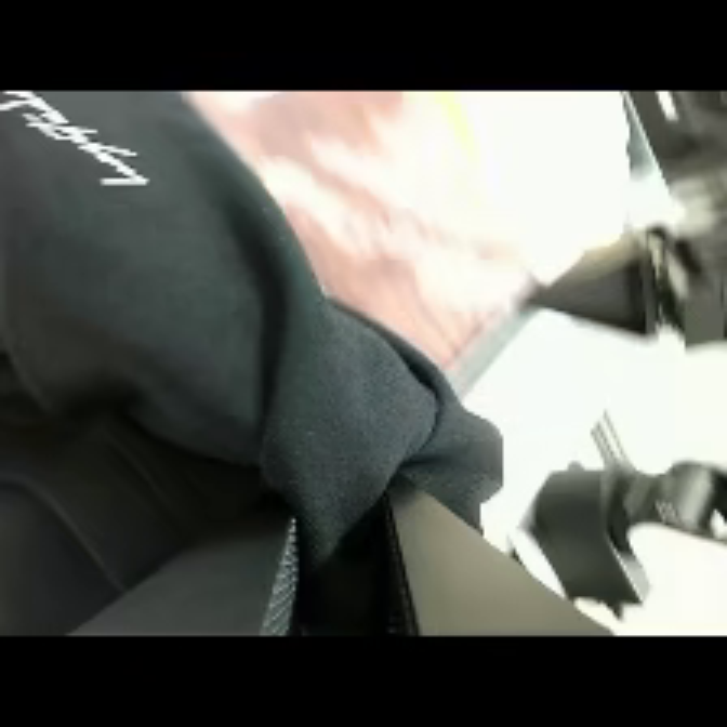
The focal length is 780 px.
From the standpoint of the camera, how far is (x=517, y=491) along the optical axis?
675 mm

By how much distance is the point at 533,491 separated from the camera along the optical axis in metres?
0.688

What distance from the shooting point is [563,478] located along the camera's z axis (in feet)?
2.354

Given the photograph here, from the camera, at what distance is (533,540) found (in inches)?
27.16

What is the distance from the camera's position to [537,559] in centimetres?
69.3
